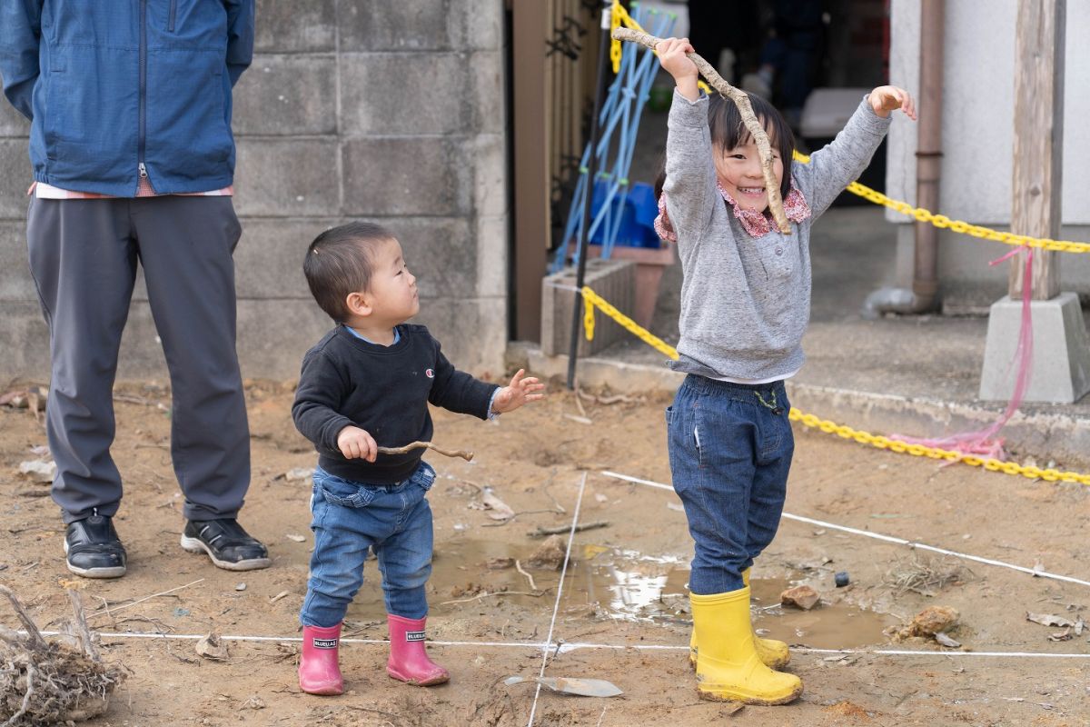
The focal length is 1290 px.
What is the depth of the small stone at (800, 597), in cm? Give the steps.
Edges: (780, 597), (820, 597)
Physical span ≈ 11.3 cm
Span in the image = 820 − 780 = 40 px
Distance = focal length × physical span / span in the image = 1290 × 11.3 / 40 = 364.4 cm
